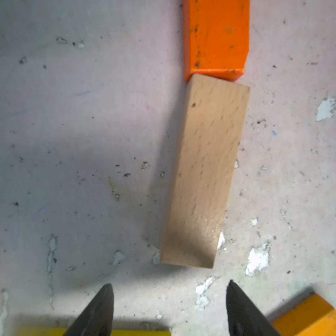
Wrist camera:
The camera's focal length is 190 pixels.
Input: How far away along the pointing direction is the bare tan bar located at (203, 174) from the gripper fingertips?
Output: It's 2.1cm.
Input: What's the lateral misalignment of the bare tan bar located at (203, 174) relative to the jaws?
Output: Roughly 1.7cm right.
